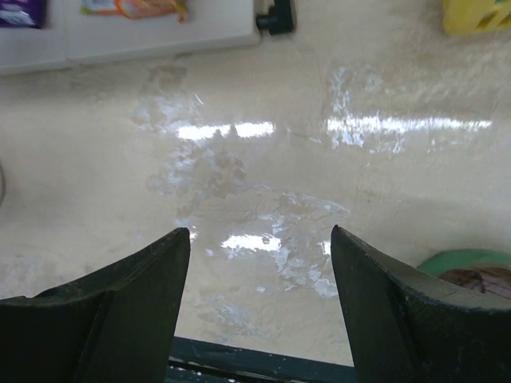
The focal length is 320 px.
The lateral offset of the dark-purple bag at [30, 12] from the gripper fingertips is 26 cm to the left.
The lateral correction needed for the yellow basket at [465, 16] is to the right.
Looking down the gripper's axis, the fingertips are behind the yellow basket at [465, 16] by 15 cm.
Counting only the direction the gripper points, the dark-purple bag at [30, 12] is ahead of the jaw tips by 30 cm.
